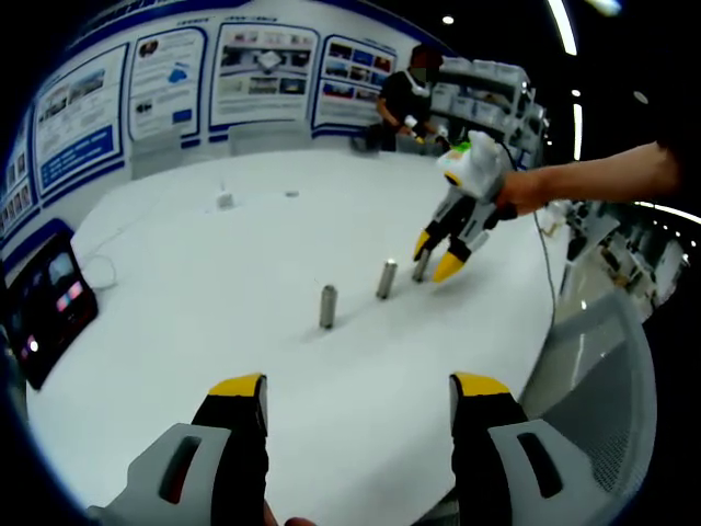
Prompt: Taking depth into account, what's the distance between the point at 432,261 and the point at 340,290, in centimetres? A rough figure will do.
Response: 19 cm

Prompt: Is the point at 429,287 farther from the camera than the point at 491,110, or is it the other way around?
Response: the point at 491,110

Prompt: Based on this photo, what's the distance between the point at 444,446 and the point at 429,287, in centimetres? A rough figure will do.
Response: 23 cm

